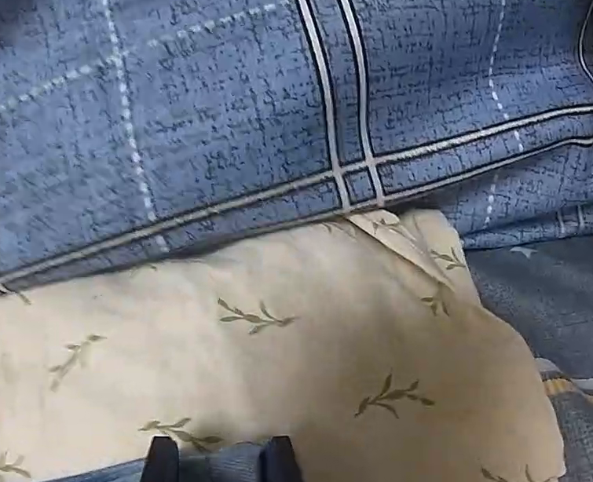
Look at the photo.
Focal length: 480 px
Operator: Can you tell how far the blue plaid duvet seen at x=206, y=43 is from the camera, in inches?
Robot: 6.3 in.
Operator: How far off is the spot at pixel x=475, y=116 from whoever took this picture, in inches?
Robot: 7.3 in.
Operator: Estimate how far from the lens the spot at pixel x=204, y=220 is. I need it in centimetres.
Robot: 17.2 cm.
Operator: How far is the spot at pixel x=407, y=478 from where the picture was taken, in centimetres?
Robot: 12.3 cm.
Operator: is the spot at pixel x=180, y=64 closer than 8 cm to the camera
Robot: No.
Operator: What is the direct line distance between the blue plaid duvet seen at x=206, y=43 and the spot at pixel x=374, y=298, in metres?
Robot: 0.105 m.
